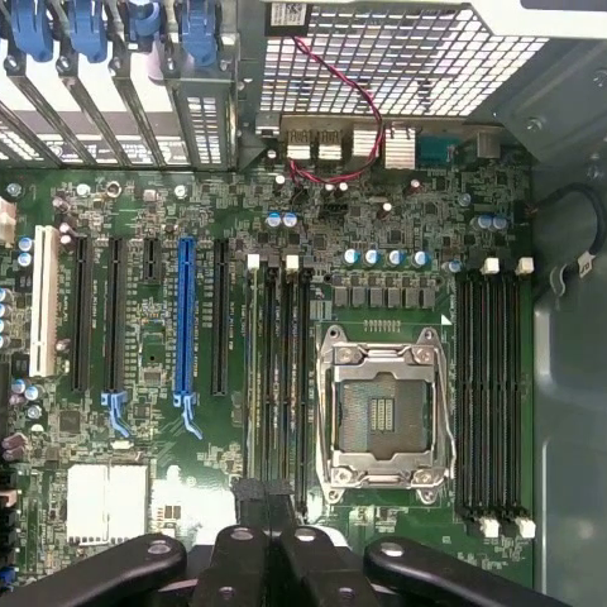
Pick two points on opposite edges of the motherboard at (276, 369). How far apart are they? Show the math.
Real size ~ 30.8 cm
Opposite edges: (12, 371), (532, 368)
Size in pixels = sqrt((532 - 12)**2 + (371 - 368)**2) = 520 px
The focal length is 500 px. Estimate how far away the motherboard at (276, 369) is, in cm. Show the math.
Distance from the camera = focal length * real size / size in pixels = 500 * 30.8 / 520 = 29.6 cm
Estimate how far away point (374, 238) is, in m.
0.30
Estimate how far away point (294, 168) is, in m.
0.28
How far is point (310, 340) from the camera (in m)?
0.29
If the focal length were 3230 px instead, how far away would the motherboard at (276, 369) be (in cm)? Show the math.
Distance from the camera = focal length * real size / size in pixels = 3230 * 30.8 / 520 = 191.3 cm
